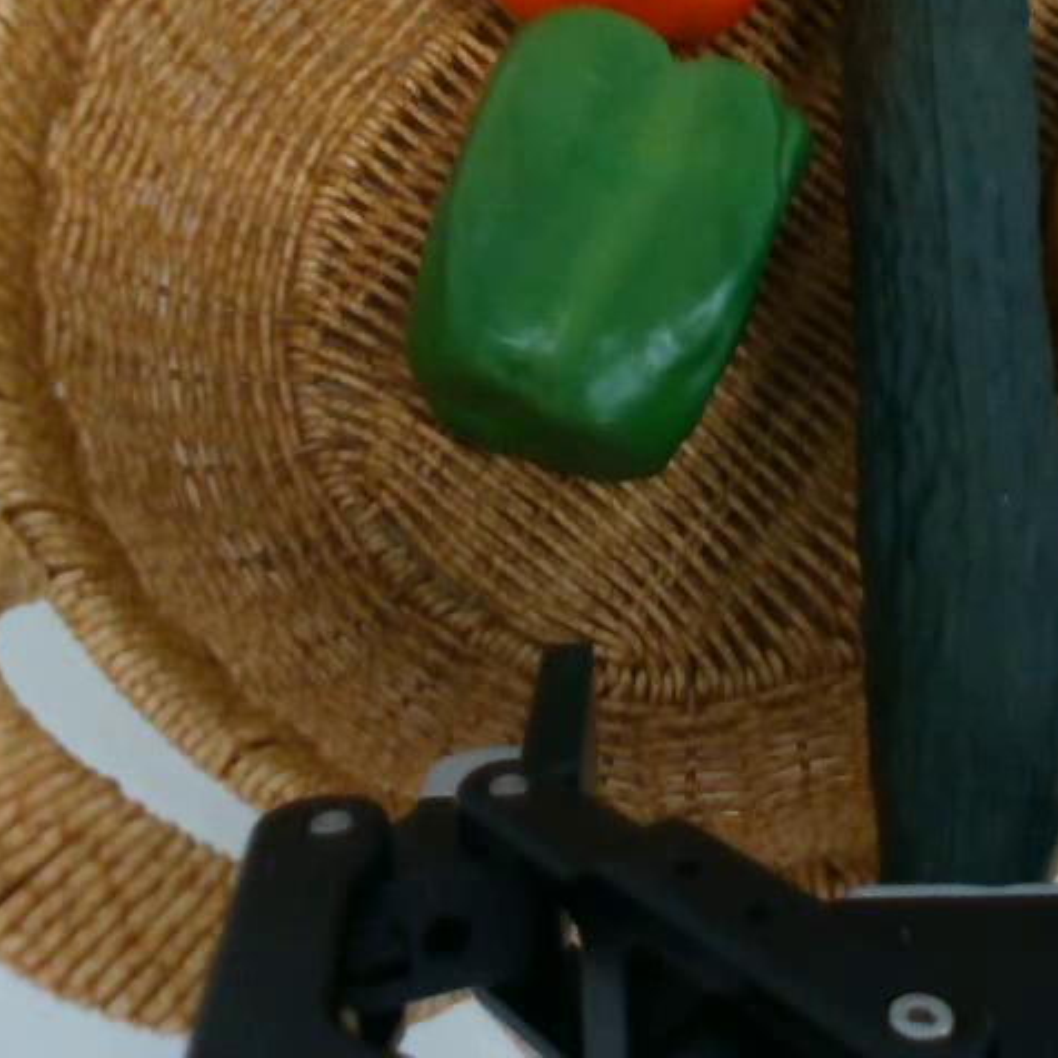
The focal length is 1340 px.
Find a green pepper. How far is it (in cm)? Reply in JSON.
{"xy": [625, 181], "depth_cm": 24.0}
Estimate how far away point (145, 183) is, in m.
0.28
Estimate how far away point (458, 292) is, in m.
0.23
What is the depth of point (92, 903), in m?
0.16
